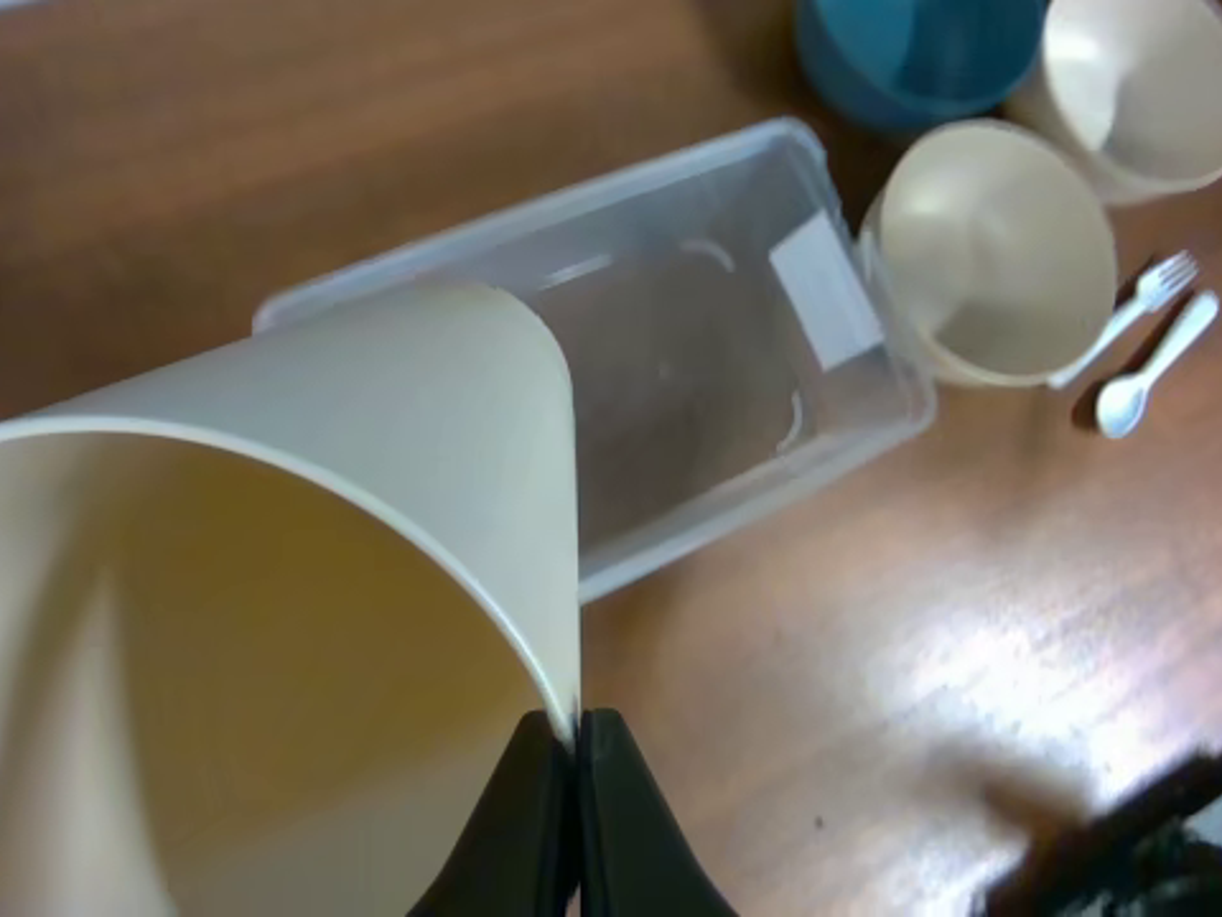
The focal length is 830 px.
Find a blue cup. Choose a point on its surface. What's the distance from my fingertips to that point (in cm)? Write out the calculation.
Where the fingertips would meet: at (570, 752), depth ~ 9.5 cm
Blue cup: at (915, 62), depth ~ 59.2 cm
Forward = object depth - fingertip depth = 59.2 - 9.5 = 49.7 cm
Right of the fingertips ~ 24.4 cm
Down from the fingertips ~ -32.1 cm
Straight-line distance = sqrt(forward**2 + right**2 + down**2) = sqrt(49.7**2 + 24.4**2 + (-32.1)**2) = 64.0 cm
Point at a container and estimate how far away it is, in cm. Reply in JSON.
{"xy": [675, 263], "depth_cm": 52.7}
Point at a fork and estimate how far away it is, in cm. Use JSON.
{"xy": [1164, 281], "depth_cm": 60.4}
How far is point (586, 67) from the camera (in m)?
0.54
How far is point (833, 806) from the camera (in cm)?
49.7
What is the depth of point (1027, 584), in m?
0.55
